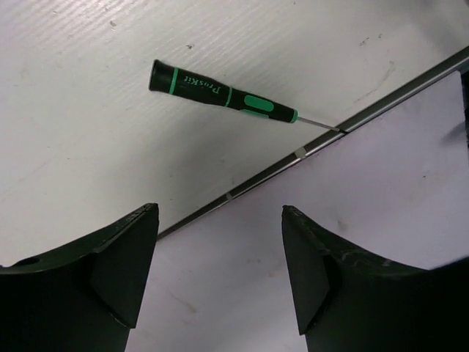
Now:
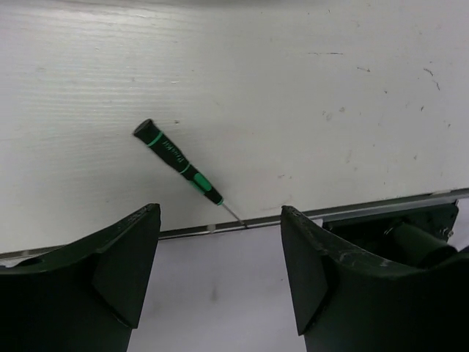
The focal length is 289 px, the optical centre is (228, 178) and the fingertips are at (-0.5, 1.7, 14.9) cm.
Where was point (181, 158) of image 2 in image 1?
[216, 87]
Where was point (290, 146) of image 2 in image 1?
out of view
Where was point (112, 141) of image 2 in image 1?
[137, 110]
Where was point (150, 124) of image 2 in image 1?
[157, 66]
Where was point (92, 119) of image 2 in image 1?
[102, 99]
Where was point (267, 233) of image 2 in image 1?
[375, 129]
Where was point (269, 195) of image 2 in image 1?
[359, 77]
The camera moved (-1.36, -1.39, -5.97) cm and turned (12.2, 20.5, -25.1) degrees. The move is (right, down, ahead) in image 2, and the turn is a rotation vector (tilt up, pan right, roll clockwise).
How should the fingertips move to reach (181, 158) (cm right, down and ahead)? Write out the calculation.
In image 1: (216, 87)
Lens distortion: small
Without the rotation = (216, 87) rotated by (-12.2, -20.5, 25.1) degrees = (141, 128)
Shift in x = 141 - 181 = -40 px
Pixels from centre = 141 - 228 = -87 px
Depth = (focal length * move right - pixels from centre * move ahead) / shift = (289 * (-1.36) - (-87) * (-5.97)) / (-40) = (-393.04 - 519.39) / (-40) = -912.43 / (-40) = 22.8 cm
Right of the camera = (x - centre x) * depth / focal length = (181 - 228) * 22.8 / 289 = -3.7 cm
Down from the camera = (y - centre y) * depth / focal length = (158 - 178) * 22.8 / 289 = -1.6 cm
From the fingertips = (right, down, depth) - fingertips = (-3.7, -1.6, 22.8) - (-0.5, 1.7, 14.9) = (-3.2, -3.3, 7.9) cm
Between the fingers? no
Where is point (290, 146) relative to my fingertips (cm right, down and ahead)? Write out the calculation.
In image 1: out of view, so can't triangulate
Depth ~ 27.3 cm
Right of the camera = (x - centre x) * depth / focal length = (290 - 228) * 27.3 / 289 = 5.9 cm
Down from the camera = (y - centre y) * depth / focal length = (146 - 178) * 27.3 / 289 = -3.0 cm
From the fingertips = (right, down, depth) - fingertips = (5.9, -3.0, 27.3) - (-0.5, 1.7, 14.9) = (6.4, -4.7, 12.4) cm
Between the fingers? no
